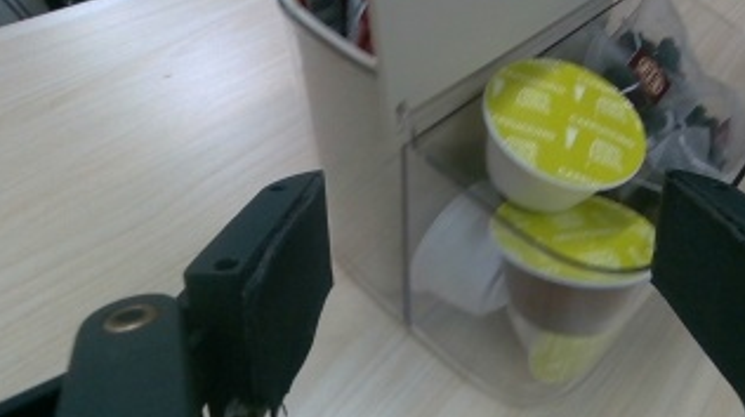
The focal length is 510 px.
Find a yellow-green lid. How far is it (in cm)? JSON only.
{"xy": [562, 121], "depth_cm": 16.5}
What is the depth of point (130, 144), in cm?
30.1
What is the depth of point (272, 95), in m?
0.342
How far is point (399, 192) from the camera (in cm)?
16.9
